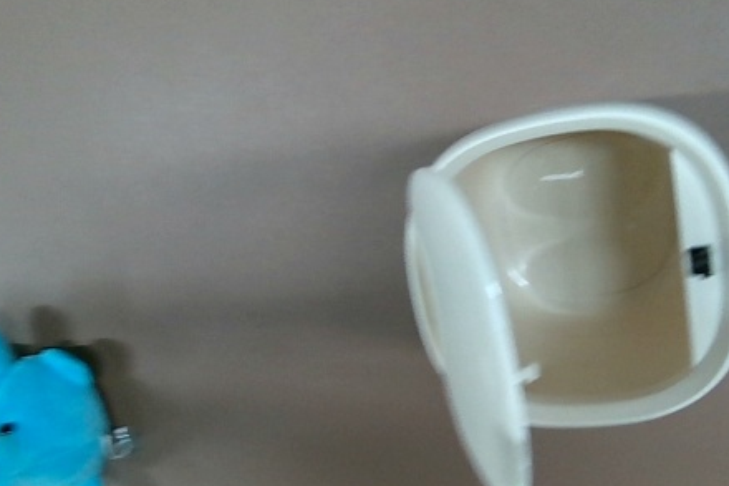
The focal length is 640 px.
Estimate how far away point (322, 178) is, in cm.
42.1
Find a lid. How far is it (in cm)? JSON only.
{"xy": [466, 344], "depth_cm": 22.1}
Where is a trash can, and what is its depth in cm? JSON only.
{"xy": [719, 277], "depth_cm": 23.7}
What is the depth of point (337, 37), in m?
0.390
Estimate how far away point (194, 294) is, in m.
0.483
